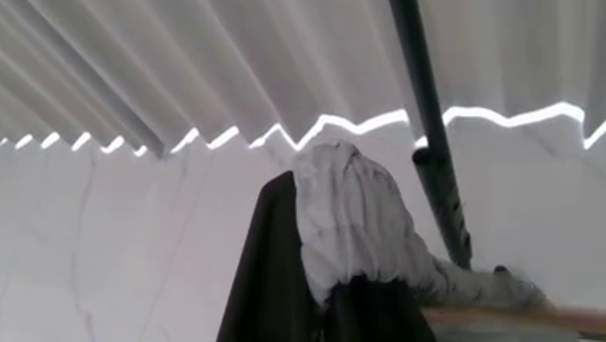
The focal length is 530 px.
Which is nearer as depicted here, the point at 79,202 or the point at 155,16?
the point at 155,16

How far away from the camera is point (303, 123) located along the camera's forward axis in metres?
1.700

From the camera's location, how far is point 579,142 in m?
1.391

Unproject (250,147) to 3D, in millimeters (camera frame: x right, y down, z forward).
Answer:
(-182, -78, 1801)

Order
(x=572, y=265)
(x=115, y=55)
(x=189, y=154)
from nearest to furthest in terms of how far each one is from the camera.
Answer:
(x=572, y=265)
(x=115, y=55)
(x=189, y=154)

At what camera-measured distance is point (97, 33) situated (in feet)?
4.926

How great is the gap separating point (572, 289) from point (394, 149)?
607mm

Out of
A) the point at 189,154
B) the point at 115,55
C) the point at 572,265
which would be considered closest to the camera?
the point at 572,265

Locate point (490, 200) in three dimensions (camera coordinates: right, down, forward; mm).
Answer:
(478, 79, 1385)

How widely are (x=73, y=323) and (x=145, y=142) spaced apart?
2.224 feet

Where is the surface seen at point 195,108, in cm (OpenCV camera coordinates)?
(-35.7, -20.4, 173.2)

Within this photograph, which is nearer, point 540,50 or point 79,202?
point 540,50

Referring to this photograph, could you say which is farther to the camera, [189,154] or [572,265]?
[189,154]

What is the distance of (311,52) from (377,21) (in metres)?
0.243

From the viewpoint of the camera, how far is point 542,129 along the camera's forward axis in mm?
1448

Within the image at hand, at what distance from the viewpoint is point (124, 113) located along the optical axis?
5.872ft

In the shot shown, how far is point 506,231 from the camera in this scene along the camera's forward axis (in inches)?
52.04

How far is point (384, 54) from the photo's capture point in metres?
1.356

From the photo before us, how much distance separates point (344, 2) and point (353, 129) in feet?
1.567

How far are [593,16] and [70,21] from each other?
51.56 inches

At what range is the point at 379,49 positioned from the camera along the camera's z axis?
1.357 metres

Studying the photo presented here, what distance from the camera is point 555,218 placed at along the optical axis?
1.299m

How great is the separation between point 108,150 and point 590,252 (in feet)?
5.561
